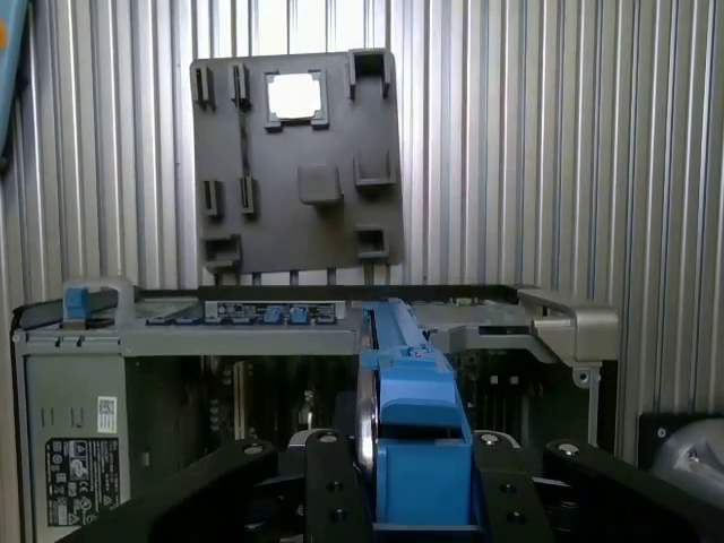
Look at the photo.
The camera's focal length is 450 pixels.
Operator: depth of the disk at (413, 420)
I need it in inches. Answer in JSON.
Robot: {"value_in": 4.2}
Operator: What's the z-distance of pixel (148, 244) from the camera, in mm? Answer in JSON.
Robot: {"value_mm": 460}
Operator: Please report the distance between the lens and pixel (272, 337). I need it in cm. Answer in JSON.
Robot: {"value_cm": 29.9}
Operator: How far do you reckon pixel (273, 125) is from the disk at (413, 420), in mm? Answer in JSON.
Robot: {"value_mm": 394}
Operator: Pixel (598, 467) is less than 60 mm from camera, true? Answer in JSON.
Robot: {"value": false}
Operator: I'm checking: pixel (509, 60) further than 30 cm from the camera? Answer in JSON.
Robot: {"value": true}
